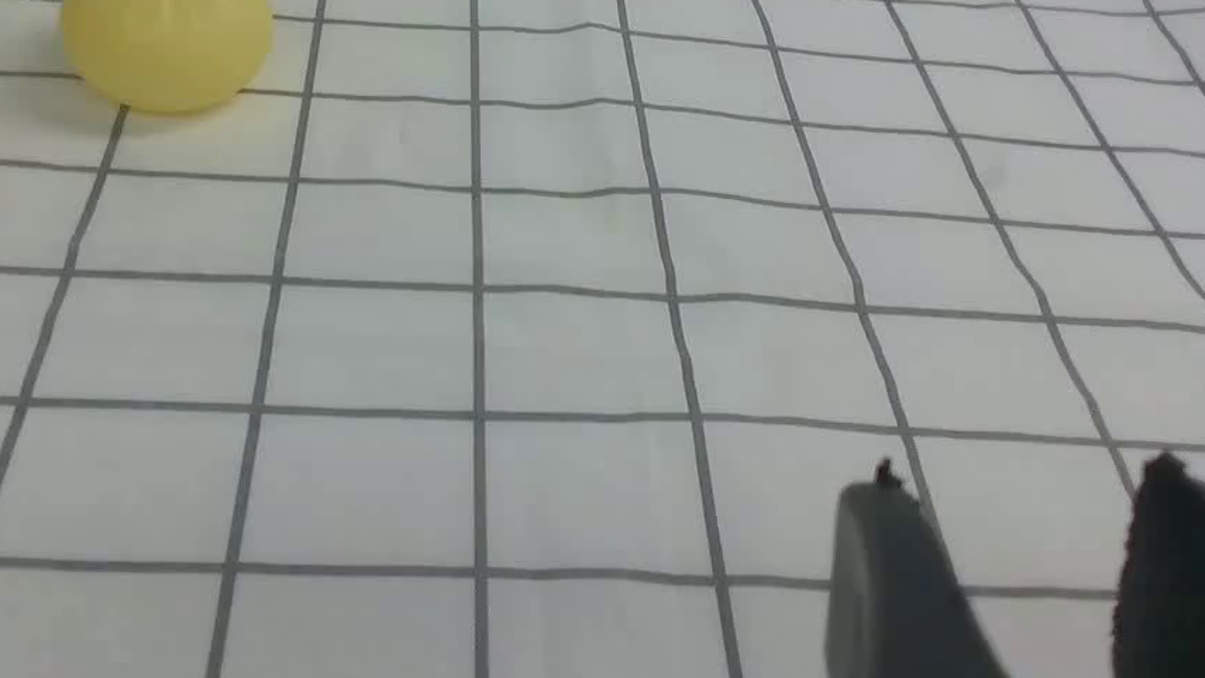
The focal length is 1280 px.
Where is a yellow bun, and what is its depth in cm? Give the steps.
Position in the image: (169, 10)
Edges: (61, 23), (271, 23)
Apparent span = 271 − 61 = 210 px
Actual span ≈ 5.4 cm
Depth = focal length × actual span ÷ apparent span = 1280 × 5.4 ÷ 210 = 32.9 cm
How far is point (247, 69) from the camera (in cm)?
35.3
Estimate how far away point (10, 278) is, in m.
0.310
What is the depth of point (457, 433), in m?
0.288
